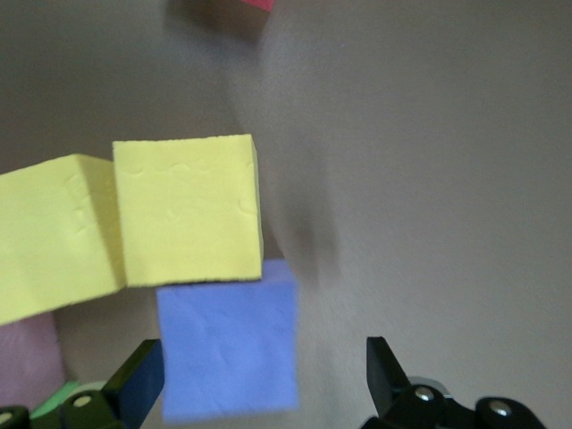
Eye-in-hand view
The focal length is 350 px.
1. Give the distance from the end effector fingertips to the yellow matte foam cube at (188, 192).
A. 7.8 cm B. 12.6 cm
A. 7.8 cm
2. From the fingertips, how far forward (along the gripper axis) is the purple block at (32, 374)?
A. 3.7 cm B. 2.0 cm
B. 2.0 cm
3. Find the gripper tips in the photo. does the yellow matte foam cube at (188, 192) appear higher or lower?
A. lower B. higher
B. higher
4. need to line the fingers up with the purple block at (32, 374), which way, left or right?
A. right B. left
B. left
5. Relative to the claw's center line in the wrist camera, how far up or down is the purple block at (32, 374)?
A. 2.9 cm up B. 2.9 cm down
B. 2.9 cm down
